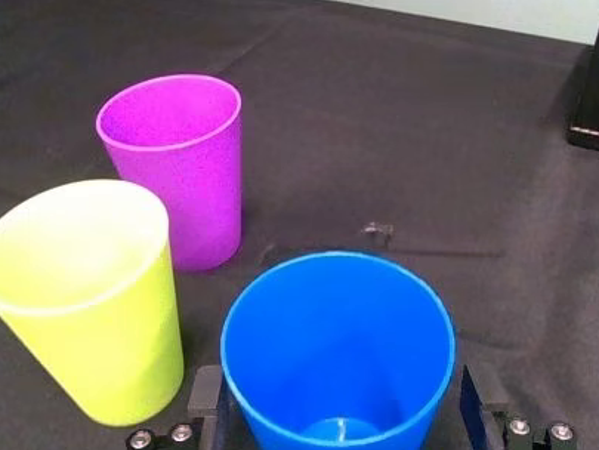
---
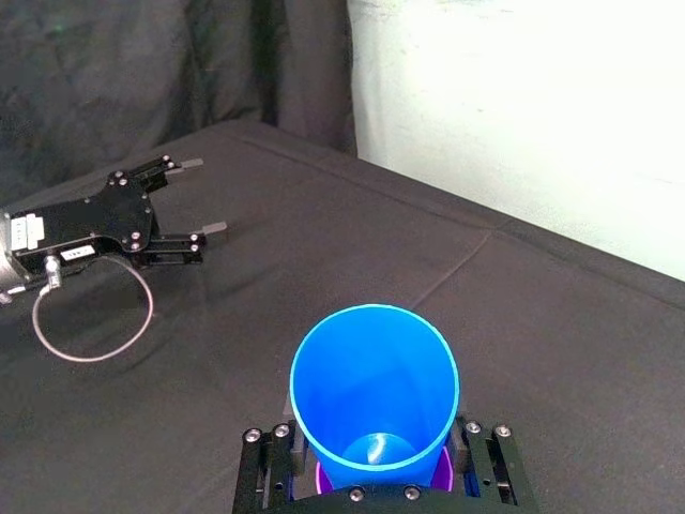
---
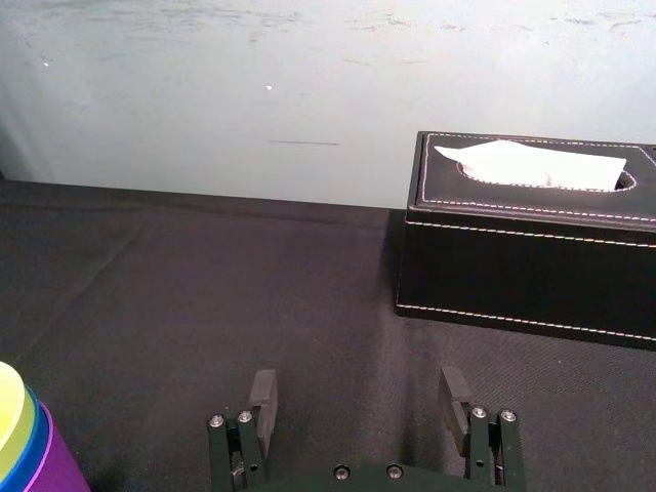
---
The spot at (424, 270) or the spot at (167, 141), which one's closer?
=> The spot at (424, 270).
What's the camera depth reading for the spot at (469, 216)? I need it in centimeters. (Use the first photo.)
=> Approx. 31.3 centimetres.
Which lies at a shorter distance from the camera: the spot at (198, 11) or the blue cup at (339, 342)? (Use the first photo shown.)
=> The blue cup at (339, 342).
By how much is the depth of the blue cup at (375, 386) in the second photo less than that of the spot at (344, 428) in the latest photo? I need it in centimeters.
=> 5.2 centimetres.
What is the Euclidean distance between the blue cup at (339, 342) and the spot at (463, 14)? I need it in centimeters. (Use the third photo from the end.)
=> Approx. 67.0 centimetres.
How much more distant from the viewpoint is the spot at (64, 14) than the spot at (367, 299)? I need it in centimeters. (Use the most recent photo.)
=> Approx. 30.6 centimetres.
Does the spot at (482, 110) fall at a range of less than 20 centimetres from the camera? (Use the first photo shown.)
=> No.
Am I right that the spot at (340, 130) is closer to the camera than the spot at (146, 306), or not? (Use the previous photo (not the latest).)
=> No.
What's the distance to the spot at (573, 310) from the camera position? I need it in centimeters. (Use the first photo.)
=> Approx. 26.4 centimetres.
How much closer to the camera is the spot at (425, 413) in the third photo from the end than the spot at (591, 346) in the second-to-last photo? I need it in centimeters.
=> 18.3 centimetres.
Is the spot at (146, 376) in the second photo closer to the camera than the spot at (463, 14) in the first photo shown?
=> Yes.
